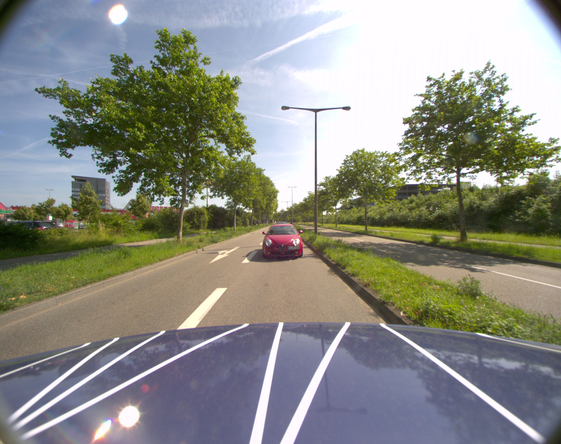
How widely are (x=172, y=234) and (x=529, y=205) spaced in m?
37.5

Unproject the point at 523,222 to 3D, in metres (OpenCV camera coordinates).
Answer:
(22.28, -0.14, 18.16)

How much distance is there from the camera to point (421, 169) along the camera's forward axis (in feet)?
51.0

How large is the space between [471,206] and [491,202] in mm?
2185

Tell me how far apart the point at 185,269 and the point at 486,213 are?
2979cm

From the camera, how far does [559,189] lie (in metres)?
17.3

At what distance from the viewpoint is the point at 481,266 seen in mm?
7589

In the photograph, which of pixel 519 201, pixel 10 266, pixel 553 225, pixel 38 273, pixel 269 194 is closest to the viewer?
pixel 38 273

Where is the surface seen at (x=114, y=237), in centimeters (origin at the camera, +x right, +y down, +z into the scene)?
(-1346, 106, 1586)

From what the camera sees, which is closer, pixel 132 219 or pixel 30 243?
pixel 30 243

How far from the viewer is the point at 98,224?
50.6 feet

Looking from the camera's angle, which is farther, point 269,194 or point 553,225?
point 269,194

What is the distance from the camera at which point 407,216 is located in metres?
36.1

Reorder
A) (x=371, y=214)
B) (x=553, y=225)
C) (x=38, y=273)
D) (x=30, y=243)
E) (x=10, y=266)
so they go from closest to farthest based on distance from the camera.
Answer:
(x=38, y=273), (x=10, y=266), (x=30, y=243), (x=553, y=225), (x=371, y=214)

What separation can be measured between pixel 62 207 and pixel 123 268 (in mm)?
51159

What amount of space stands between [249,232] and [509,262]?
2340 centimetres

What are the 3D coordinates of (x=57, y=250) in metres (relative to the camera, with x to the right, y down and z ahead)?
(-12.59, 1.48, 11.07)

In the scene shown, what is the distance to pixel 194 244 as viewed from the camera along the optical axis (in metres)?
13.2

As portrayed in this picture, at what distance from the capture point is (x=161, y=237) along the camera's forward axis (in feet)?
67.2

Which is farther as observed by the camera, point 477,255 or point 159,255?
point 477,255

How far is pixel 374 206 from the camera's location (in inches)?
2387

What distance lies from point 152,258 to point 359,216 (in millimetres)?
57334

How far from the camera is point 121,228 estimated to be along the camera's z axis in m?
17.3
